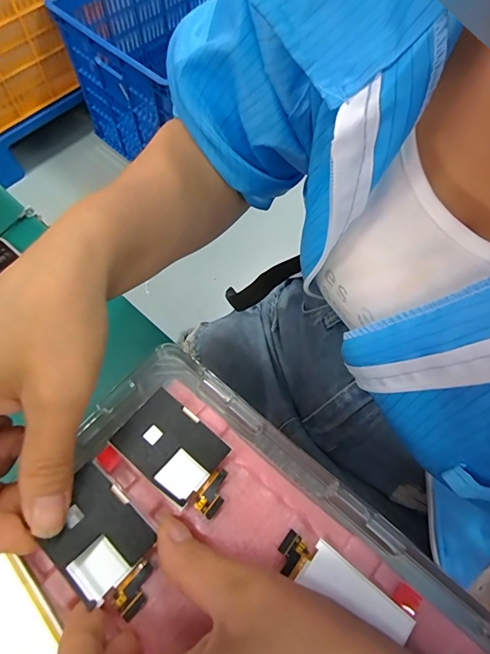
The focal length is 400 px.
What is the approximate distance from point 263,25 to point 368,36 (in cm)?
7.4

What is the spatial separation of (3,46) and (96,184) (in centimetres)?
42.7

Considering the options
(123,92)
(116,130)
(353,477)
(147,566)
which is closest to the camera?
(147,566)

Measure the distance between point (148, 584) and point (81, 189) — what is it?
1.43 metres

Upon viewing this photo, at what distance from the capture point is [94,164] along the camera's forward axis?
139.5 centimetres

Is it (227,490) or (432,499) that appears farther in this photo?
(432,499)

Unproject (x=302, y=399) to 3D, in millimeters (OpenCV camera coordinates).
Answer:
(59, 75, 412)

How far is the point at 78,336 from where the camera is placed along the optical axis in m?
0.16

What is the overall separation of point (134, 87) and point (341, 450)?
3.482ft

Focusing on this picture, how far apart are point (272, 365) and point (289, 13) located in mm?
309

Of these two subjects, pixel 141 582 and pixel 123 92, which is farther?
pixel 123 92

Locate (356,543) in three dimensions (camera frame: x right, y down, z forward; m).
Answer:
(0.050, 0.096, 0.177)

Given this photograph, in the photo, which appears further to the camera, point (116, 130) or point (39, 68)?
point (116, 130)

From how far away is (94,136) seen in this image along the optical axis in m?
1.39

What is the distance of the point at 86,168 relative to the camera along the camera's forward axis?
138.3 cm

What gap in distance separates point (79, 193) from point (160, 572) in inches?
55.76

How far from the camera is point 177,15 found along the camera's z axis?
4.473ft

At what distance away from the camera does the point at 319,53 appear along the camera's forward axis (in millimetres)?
170

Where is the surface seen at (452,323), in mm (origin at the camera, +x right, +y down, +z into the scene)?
(84, -1, 161)

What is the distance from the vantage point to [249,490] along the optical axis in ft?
0.61

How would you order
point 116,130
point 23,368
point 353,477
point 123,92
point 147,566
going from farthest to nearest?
point 116,130 > point 123,92 > point 353,477 > point 147,566 > point 23,368

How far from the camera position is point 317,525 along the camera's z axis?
0.18m

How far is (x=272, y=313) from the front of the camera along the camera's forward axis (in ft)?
1.53
